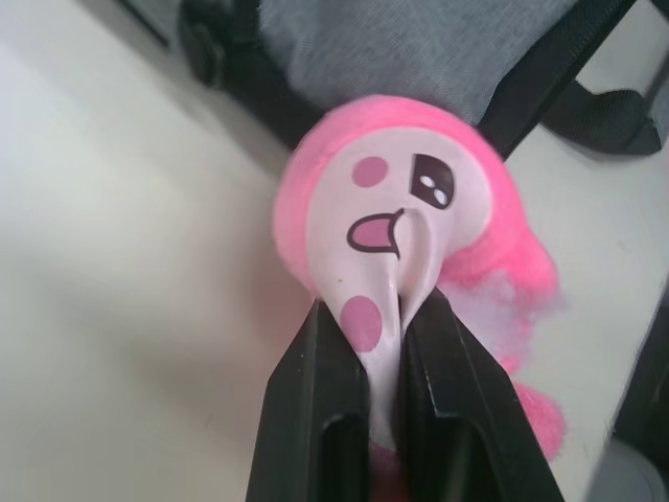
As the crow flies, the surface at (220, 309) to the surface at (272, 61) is 0.068 m.
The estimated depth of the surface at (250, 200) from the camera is 0.129 m.
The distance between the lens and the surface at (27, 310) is 0.104 m.
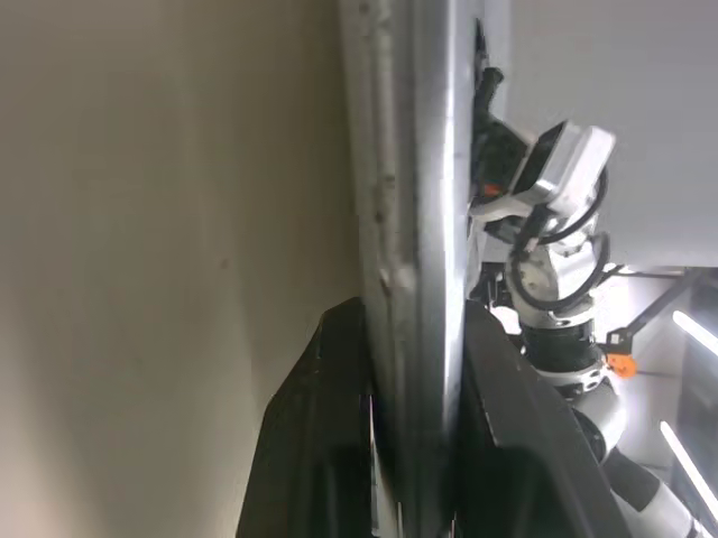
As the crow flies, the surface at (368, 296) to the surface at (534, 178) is 0.209 m.
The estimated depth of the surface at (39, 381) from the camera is 0.078 m.
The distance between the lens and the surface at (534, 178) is 0.241 m.
